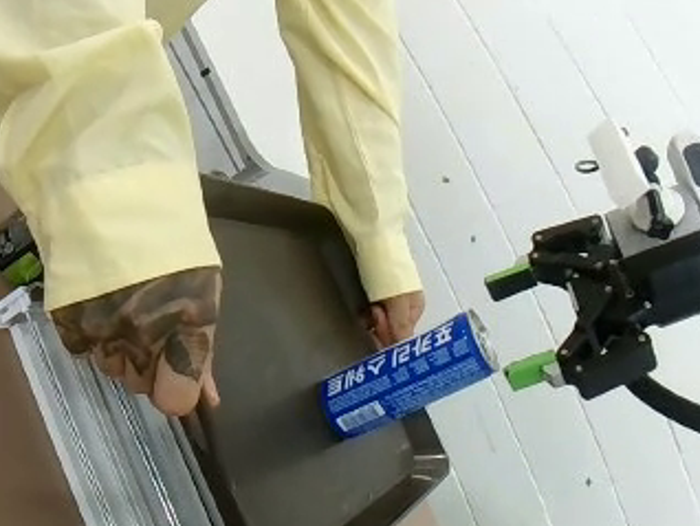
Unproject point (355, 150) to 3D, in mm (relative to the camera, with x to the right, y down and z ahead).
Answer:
(7, -104, 740)

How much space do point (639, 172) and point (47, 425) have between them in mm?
450

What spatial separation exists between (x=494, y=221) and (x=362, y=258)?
1428mm

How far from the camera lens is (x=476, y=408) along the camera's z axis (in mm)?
2149

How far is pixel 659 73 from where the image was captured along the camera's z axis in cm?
197.9

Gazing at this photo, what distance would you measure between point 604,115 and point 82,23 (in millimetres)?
1863

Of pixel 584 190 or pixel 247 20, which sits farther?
pixel 584 190

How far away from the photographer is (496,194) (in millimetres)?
2139

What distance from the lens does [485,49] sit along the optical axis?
2.150 metres

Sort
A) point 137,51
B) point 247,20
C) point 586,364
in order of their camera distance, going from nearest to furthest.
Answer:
point 137,51, point 586,364, point 247,20

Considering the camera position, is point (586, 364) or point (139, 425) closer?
point (586, 364)

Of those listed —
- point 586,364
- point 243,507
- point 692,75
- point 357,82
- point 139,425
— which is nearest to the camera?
point 243,507

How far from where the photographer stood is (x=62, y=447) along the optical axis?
0.541 metres

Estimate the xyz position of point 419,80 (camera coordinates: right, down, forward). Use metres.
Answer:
(0.203, -0.515, 2.217)

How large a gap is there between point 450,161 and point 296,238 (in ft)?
4.910

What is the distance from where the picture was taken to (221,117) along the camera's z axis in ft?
4.118

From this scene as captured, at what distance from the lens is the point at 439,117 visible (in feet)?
7.208

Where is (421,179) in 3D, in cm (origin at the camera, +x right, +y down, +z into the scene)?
(20.2, -23.4, 222.0)

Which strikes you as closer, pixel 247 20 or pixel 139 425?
pixel 139 425

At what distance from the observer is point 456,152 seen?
2.179 metres

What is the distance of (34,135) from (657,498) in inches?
76.33

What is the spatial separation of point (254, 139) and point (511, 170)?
1.065 metres

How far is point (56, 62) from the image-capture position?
1.187 feet
